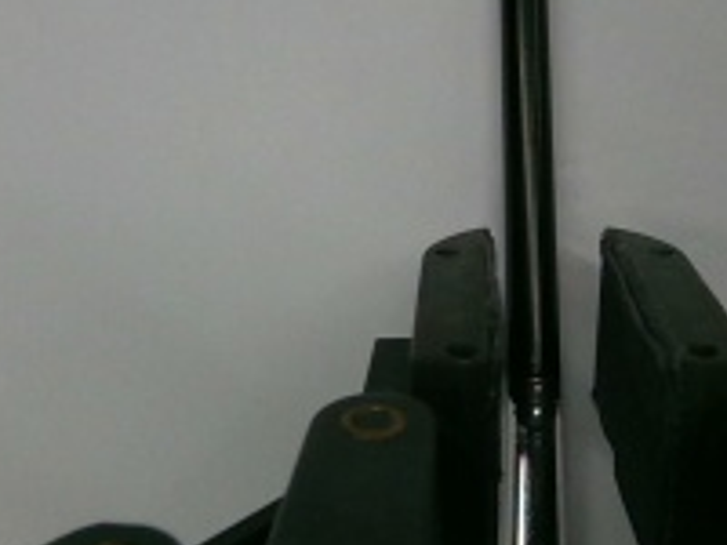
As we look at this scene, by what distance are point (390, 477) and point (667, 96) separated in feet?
0.257

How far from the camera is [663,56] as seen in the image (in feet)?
0.372

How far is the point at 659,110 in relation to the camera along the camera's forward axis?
11.2 centimetres

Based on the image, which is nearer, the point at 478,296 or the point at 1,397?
the point at 478,296

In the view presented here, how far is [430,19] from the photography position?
0.396 feet

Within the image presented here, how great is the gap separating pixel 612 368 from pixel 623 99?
0.049 m

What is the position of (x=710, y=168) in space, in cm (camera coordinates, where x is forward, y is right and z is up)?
(10.9, 5.1, 1.5)

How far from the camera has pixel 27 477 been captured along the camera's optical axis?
0.119 meters

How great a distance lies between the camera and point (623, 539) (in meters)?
0.089

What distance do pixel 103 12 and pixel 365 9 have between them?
0.042 meters

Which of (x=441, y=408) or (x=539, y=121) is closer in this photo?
(x=441, y=408)

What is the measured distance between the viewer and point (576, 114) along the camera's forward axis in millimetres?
114

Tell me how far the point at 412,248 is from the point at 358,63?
30 millimetres

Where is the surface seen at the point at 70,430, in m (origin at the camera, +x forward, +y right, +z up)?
(0.119, -0.040, -0.022)

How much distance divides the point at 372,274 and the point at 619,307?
0.142 ft

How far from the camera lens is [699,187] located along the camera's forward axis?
0.357ft

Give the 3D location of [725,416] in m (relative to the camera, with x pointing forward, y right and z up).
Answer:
(0.067, 0.032, -0.013)

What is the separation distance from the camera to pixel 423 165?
117mm

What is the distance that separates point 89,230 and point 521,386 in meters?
0.071

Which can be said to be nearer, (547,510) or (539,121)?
(547,510)

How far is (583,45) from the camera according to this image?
0.116 metres
